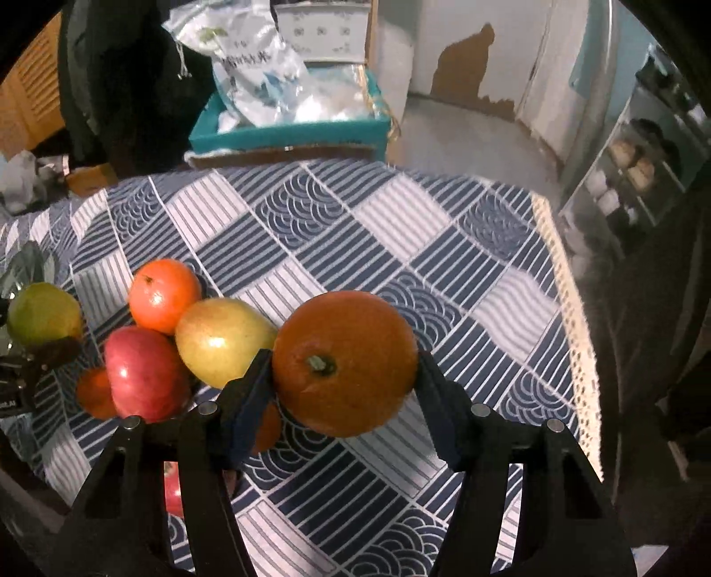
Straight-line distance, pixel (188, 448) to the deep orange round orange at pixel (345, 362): 2.3 inches.
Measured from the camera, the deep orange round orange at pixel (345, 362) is 3.7 inches away.
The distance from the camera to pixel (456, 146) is 39.7 inches.
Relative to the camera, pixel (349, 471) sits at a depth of 6.5 inches.
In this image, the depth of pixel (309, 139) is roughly 16.0 inches.
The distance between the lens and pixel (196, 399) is 7.2 inches.
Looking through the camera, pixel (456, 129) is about 43.0 inches away.
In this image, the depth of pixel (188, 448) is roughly 2.2 inches.
